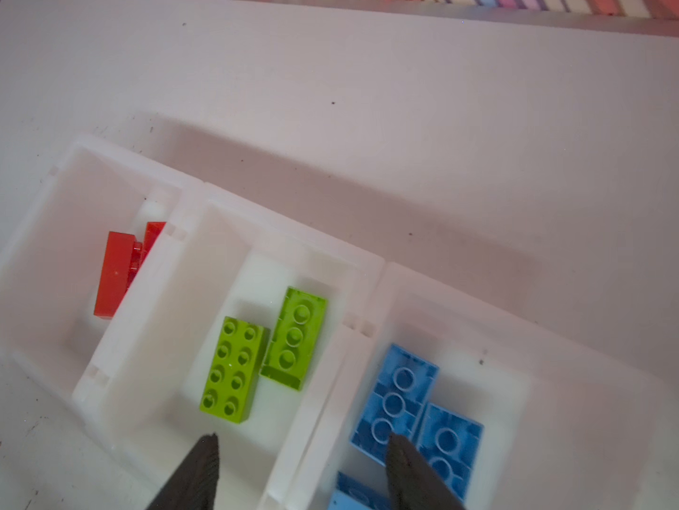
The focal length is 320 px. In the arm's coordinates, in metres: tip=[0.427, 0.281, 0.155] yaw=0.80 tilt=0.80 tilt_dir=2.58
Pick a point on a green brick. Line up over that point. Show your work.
Green brick: at (231, 381)
Going straight down, the gripper lands at: (321, 426)
Error right in the picture ≈ -0.068 m
Error up in the picture ≈ 0.019 m
Picture right, in the arm's axes = (cos(yaw), sin(yaw)) = (cos(0.80), sin(0.80)) = (0.697, 0.717)
Picture up, in the arm's axes = (-sin(yaw), cos(yaw)) = (-0.717, 0.697)
Move = error right × picture right + error up × picture up = -0.068 × (0.697, 0.717) + 0.019 × (-0.717, 0.697) = (-0.061, -0.036) m
Goal = tip + move = (0.427, 0.281) + (-0.061, -0.036) = (0.366, 0.245) m
Distance to move = √((-0.061)² + (-0.036)²) = 0.071 m
Lined up already (within 0.02 m)? 0.071 ≥ 0.02, so no
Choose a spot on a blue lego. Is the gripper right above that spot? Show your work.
Blue lego: at (405, 381)
Going straight down, the gripper lands at: (321, 426)
Error right in the picture ≈ 0.046 m
Error up in the picture ≈ 0.018 m
Picture right, in the arm's axes = (cos(yaw), sin(yaw)) = (cos(0.80), sin(0.80)) = (0.697, 0.717)
Picture up, in the arm's axes = (-sin(yaw), cos(yaw)) = (-0.717, 0.697)
Move = error right × picture right + error up × picture up = 0.046 × (0.697, 0.717) + 0.018 × (-0.717, 0.697) = (0.019, 0.046) m
Goal = tip + move = (0.427, 0.281) + (0.019, 0.046) = (0.446, 0.327) m
Distance to move = √(0.019² + 0.046²) = 0.050 m
Lined up (within 0.02 m)? 0.050 ≥ 0.02, so no
